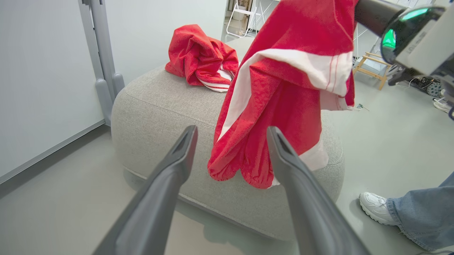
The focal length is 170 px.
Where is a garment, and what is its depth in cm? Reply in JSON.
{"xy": [204, 59], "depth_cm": 37.0}
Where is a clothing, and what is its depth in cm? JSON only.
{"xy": [292, 81], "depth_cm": 17.0}
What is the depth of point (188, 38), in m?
0.344
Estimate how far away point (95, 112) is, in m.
0.609
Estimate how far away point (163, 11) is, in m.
0.738
